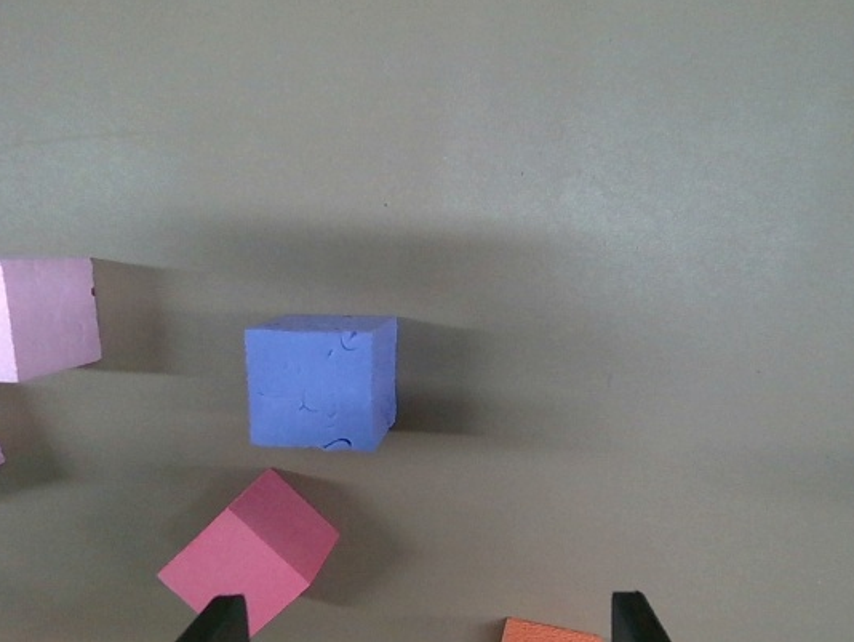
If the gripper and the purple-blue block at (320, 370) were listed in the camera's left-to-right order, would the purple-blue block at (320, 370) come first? yes
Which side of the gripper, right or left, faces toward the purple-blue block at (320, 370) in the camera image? left
